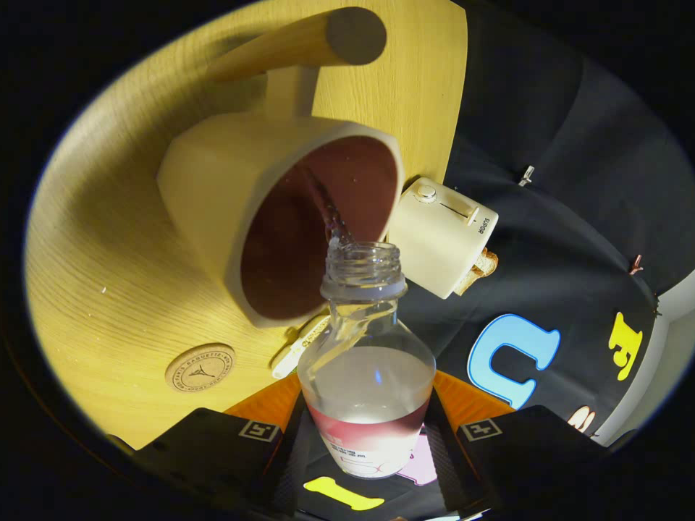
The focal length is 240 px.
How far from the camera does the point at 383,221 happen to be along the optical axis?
11.0 centimetres

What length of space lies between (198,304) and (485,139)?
1.03 metres

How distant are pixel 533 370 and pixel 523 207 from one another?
692 mm

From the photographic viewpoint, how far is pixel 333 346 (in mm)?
91

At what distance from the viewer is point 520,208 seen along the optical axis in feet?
2.38

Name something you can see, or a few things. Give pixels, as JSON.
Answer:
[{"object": "table", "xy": [121, 239]}]

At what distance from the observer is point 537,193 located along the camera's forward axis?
737 millimetres

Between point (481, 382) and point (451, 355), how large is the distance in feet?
0.45

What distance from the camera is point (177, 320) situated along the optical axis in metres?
0.15

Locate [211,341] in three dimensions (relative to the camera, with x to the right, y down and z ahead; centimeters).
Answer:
(-13.6, 8.8, 19.3)

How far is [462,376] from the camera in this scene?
520 mm

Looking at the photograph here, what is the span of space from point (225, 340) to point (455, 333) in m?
0.59

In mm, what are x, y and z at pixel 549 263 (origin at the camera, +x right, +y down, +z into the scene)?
(713, 1, 621)

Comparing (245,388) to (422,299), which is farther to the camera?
(422,299)

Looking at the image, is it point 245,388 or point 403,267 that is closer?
point 245,388

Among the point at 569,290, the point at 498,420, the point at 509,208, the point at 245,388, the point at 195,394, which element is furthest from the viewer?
the point at 509,208

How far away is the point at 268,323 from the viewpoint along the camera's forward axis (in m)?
0.07

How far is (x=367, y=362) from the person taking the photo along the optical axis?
0.08 meters
